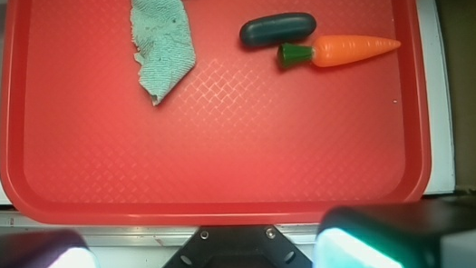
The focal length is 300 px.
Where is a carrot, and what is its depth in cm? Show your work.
Position in the image: (334, 50)
Endpoints: (339, 35), (339, 64)
Size in pixels = 64 - 35 = 29 px
Real size ≈ 2.7 cm
Distance from the camera = focal length × real size / size in pixels = 300 × 2.7 / 29 = 27.9 cm
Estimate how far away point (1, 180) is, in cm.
27.7
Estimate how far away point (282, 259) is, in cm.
27.2
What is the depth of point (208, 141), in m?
0.294
